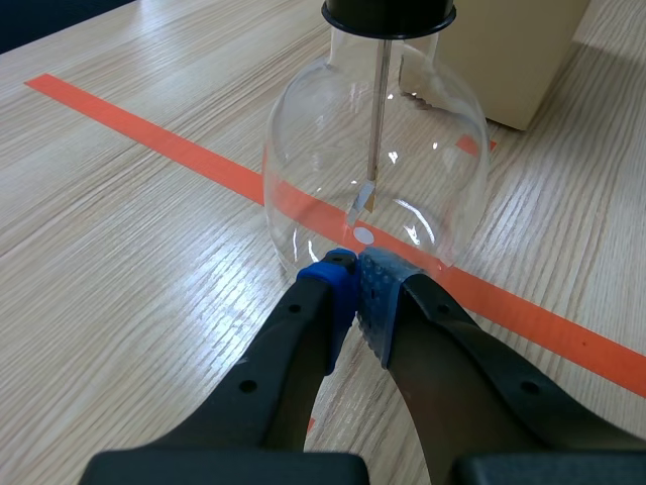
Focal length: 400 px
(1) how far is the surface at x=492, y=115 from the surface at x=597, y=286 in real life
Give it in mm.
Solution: Around 139 millimeters, point to point.
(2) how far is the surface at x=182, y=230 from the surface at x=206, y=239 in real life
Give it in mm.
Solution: Around 16 millimeters, point to point.
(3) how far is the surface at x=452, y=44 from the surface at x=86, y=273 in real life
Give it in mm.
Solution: Around 259 millimeters, point to point.
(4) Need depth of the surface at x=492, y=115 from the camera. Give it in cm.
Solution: Roughly 27 centimeters from the viewpoint.
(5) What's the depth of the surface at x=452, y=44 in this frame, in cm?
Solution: Its depth is about 26 centimeters.
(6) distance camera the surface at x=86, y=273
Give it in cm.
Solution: Around 20 centimeters.
